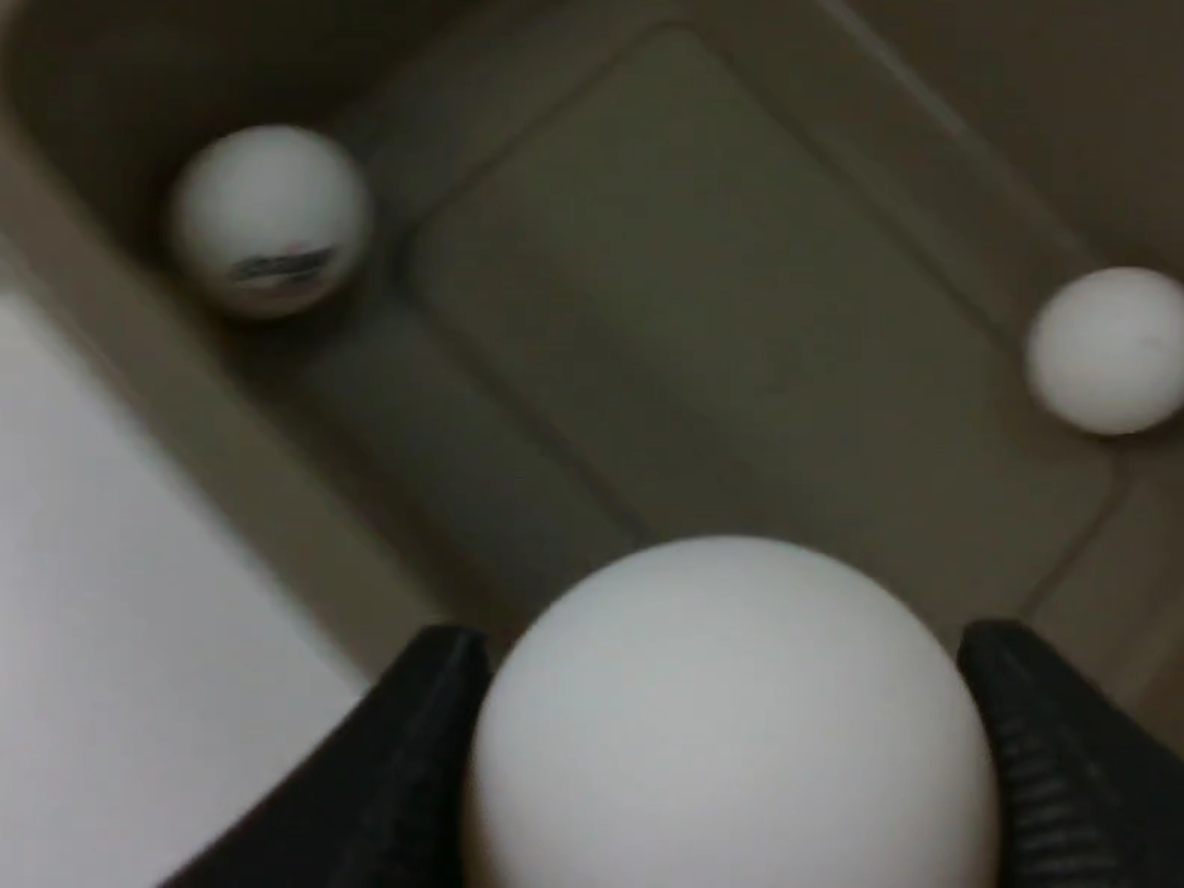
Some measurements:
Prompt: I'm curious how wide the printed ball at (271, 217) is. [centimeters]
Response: Close to 4.1 cm.

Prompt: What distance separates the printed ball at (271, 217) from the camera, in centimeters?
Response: Estimated at 26.9 cm.

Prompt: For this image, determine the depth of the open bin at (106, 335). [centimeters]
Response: Roughly 20.5 cm from the viewpoint.

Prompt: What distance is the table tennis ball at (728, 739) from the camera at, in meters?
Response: That's 0.095 m.

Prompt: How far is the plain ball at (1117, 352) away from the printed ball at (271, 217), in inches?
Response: Approximately 7.5 in.

